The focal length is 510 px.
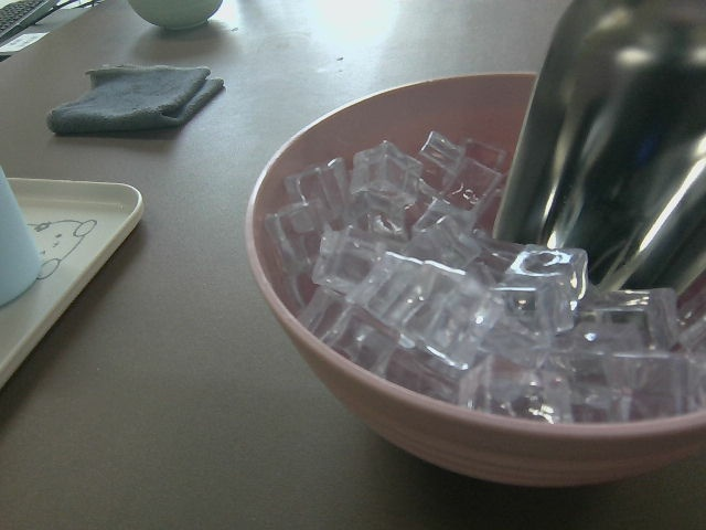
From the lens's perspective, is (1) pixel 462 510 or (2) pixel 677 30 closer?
(2) pixel 677 30

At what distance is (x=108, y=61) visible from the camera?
604mm

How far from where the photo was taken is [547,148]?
8.04 inches

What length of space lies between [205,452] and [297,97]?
0.36 meters

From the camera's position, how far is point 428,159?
0.26 metres

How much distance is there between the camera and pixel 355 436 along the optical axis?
8.83 inches

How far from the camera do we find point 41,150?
17.67 inches

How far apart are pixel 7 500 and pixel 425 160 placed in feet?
0.80

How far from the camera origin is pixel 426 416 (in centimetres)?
12.7

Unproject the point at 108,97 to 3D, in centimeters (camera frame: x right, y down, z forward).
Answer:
(-23.9, -16.6, 50.0)

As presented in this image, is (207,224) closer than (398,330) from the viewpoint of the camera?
No

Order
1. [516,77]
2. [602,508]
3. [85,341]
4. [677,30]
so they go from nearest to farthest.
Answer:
[677,30]
[602,508]
[516,77]
[85,341]

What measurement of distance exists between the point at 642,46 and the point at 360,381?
0.486ft

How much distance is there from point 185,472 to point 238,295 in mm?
105

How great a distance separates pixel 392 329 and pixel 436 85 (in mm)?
144

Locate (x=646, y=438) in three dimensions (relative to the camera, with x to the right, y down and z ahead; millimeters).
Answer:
(67, 39, 117)

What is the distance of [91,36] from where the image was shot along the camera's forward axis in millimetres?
682

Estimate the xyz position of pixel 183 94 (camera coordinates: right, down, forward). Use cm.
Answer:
(-16.0, -16.3, 48.3)

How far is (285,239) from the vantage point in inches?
8.25

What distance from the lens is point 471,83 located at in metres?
0.26

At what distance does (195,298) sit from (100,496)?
0.11 metres

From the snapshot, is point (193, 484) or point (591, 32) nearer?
point (591, 32)

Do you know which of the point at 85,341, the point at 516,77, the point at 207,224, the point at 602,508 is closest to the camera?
the point at 602,508
